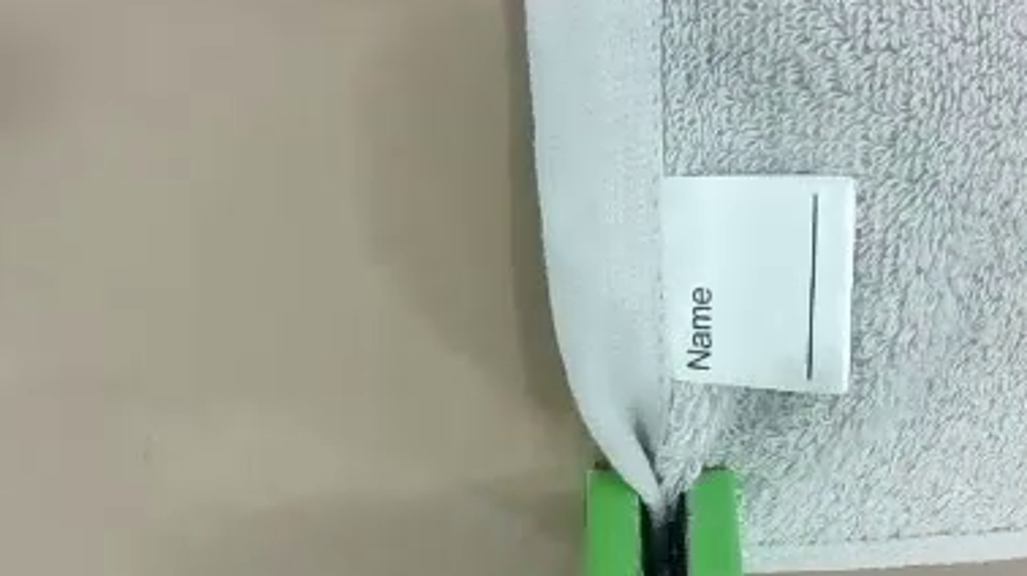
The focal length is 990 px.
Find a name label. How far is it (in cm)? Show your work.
Pixel: (759, 283)
Edges: (758, 177), (758, 389)
Span in pixels = 389 − 177 = 212 px
Actual span ≈ 3.2 cm
Depth = focal length × actual span ÷ span in pixels = 990 × 3.2 ÷ 212 = 14.9 cm
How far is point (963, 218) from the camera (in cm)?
14.3
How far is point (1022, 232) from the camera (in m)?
0.144
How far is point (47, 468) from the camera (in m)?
0.147
